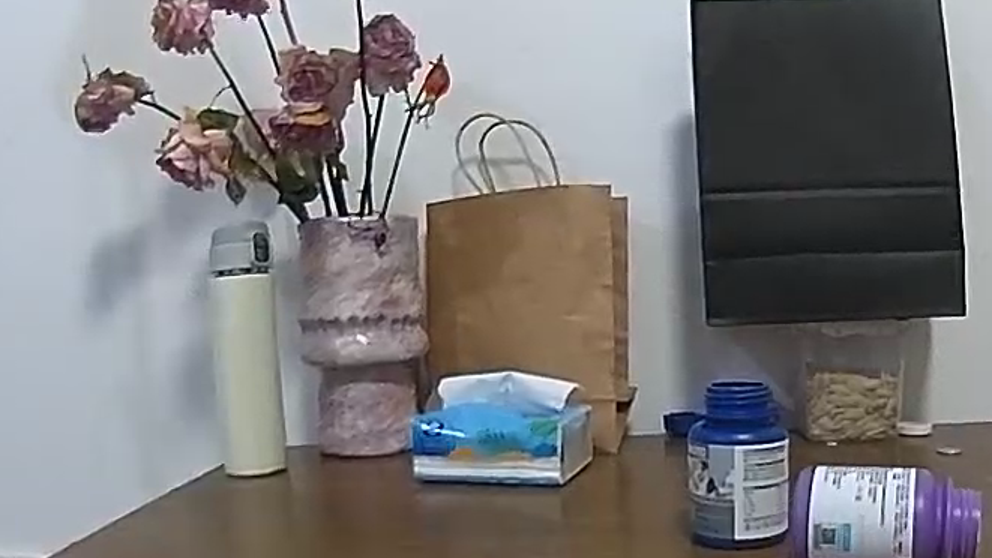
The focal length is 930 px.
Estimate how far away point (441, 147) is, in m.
0.970
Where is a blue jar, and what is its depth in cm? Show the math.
Position in the image: (734, 443)
Opposite edges: (738, 381), (738, 548)
Size in the image = 548 - 381 = 167 px
Physical size ~ 10.4 cm
Depth = focal length * physical size / size in the image = 930 * 10.4 / 167 = 57.9 cm
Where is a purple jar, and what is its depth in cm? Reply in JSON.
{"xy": [860, 524], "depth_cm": 46.1}
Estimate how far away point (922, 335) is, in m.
1.005
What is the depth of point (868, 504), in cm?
46.1
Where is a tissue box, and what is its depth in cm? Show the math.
Position in the image: (502, 429)
Opposite edges: (413, 425), (590, 432)
Size in the image = sqrt((590 - 413)**2 + (432 - 425)**2) = 177 px
Physical size ~ 15.2 cm
Depth = focal length * physical size / size in the image = 930 * 15.2 / 177 = 79.9 cm
